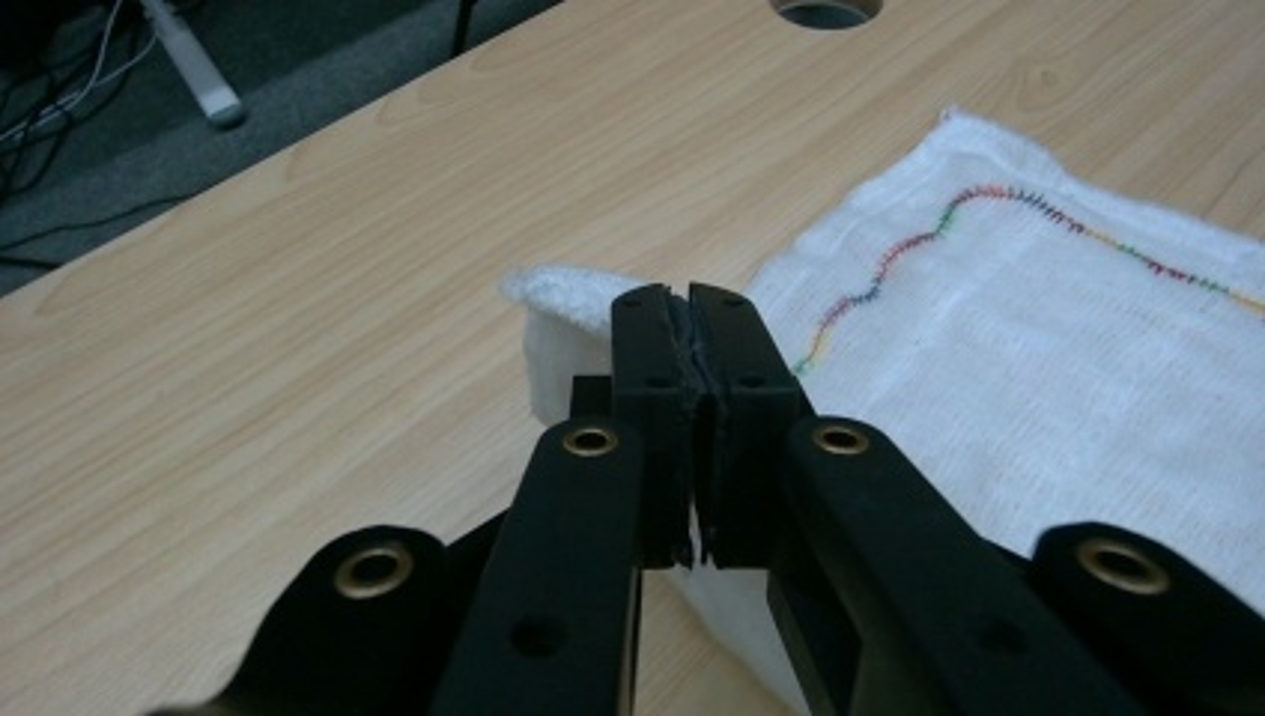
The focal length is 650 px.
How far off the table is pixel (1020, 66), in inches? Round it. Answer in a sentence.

Its height is 0 inches.

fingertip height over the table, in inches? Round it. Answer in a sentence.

The drop is 3 inches.

